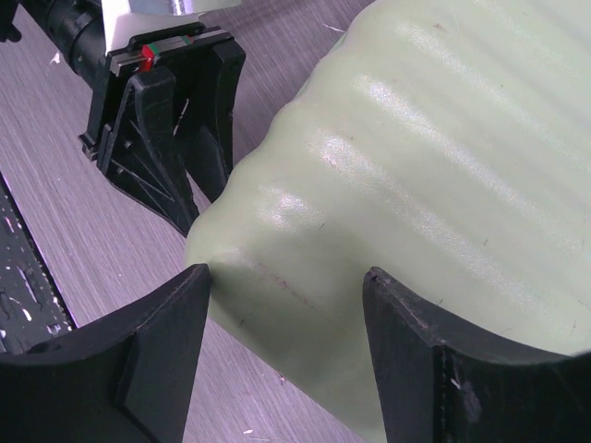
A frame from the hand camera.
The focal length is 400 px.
### Compare the depth of the surface at 209,327 and the surface at 450,272; which is closer to the camera?
the surface at 450,272

### distance camera the surface at 150,422
Use cm.
approximately 8.8 cm

### I want to know how far the surface at 499,407 is from the camera. Use cm.
approximately 5.4 cm

### Is the surface at 401,413 or the surface at 287,384 the nearer one?
the surface at 401,413

### Depth to the surface at 425,279, please. Use cm.
approximately 15.3 cm

### Estimate the real-world distance between the surface at 401,413 and the surface at 425,279. Use cm.
approximately 6.4 cm

